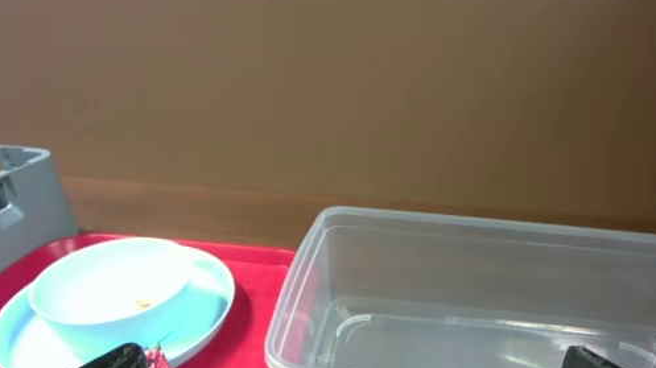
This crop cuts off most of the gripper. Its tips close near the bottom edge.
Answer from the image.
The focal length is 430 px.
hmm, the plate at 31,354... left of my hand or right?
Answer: Left
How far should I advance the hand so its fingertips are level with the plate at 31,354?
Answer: Around 6.9 inches
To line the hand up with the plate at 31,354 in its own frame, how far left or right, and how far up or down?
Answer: Left 9.8 inches / down 6.6 inches
